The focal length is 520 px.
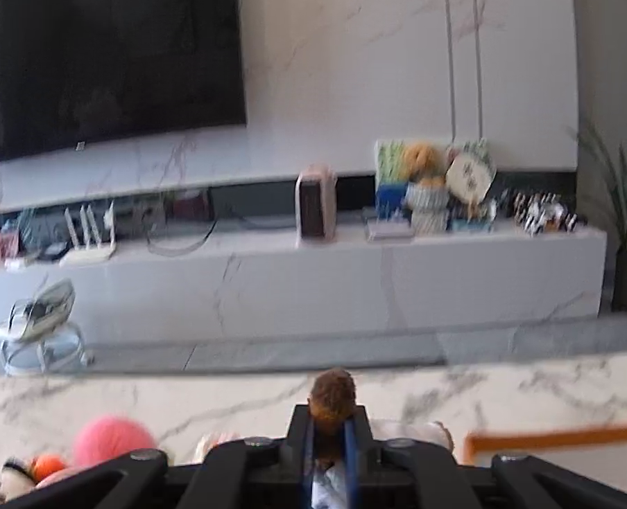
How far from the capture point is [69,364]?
1.57 meters

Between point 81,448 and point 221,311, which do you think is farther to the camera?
point 221,311

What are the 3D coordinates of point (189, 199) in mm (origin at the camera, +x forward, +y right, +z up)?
(1847, -449, 204)

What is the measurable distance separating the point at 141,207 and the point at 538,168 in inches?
57.67

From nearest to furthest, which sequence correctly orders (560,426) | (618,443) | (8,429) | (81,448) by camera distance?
(618,443) < (81,448) < (560,426) < (8,429)

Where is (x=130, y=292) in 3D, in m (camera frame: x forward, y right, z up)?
(1.659, -0.613, -0.120)

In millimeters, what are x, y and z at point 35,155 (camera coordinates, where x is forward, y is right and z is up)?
(1700, -1022, 380)

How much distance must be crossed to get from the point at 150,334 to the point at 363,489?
1.72 metres

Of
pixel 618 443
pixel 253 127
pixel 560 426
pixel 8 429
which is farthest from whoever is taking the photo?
pixel 253 127

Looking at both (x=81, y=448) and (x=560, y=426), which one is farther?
(x=560, y=426)

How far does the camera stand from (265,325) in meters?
1.68

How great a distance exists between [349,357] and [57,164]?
131.0 centimetres

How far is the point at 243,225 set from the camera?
186.2 centimetres

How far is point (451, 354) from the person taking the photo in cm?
151.0

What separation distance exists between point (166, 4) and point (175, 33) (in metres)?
0.11

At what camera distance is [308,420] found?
11.4cm

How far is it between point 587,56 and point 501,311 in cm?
103.3

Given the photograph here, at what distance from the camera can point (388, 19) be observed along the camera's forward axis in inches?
65.03

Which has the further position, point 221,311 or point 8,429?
point 221,311

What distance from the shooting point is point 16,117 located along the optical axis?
1656 millimetres

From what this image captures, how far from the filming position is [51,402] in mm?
609

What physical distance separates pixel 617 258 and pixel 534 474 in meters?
1.91

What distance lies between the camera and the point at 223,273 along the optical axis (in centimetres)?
163.5
